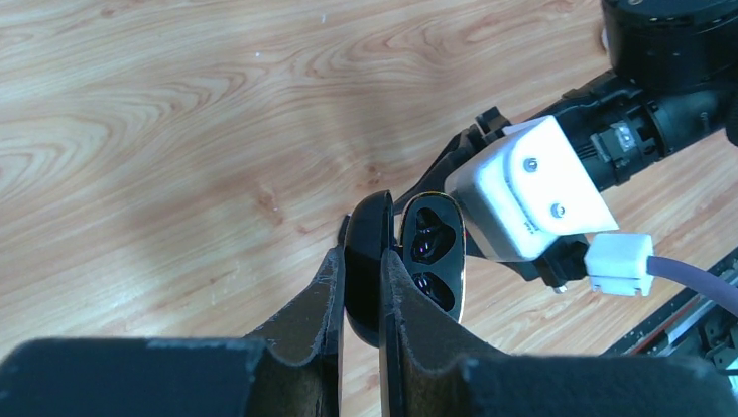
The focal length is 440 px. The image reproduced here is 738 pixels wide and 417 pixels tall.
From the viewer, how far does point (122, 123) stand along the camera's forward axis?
0.299 m

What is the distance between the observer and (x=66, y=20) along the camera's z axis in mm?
287

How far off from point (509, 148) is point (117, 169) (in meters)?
0.263

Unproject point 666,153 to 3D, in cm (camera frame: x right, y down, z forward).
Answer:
(15.1, -2.8, 21.9)

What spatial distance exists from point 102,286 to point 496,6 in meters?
0.416

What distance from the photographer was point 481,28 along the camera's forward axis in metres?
0.417

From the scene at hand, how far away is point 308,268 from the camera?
347 mm

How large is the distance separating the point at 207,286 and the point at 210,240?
0.111 ft

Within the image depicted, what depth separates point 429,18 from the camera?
0.395m

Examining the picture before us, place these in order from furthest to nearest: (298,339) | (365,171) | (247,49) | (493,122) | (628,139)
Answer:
(365,171), (247,49), (493,122), (628,139), (298,339)

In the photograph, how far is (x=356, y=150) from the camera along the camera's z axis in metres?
0.365

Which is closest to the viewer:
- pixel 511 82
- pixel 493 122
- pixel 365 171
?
pixel 493 122

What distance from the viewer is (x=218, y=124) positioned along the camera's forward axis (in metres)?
0.323

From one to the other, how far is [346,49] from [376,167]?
0.333 feet

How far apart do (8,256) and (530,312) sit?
1.400 ft

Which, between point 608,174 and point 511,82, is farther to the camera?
point 511,82

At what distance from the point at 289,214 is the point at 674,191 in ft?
1.533

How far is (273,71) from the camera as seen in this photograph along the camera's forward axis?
0.340 meters

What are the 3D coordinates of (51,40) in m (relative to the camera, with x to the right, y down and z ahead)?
(-0.209, -0.111, 0.284)

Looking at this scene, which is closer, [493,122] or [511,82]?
[493,122]

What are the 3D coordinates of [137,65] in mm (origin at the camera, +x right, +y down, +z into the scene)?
(-162, -100, 303)

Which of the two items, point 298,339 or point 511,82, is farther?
point 511,82

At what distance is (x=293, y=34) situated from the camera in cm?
34.7
